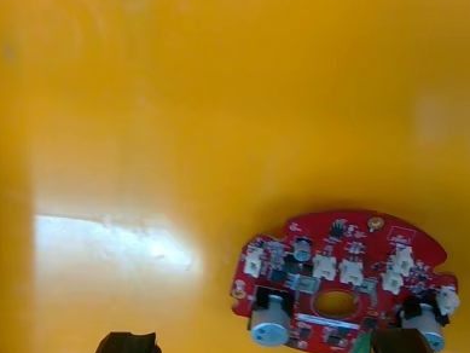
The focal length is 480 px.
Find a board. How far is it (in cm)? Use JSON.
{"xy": [342, 291], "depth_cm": 20.2}
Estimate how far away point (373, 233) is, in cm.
18.7
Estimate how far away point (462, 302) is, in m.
0.211
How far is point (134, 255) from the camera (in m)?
0.206
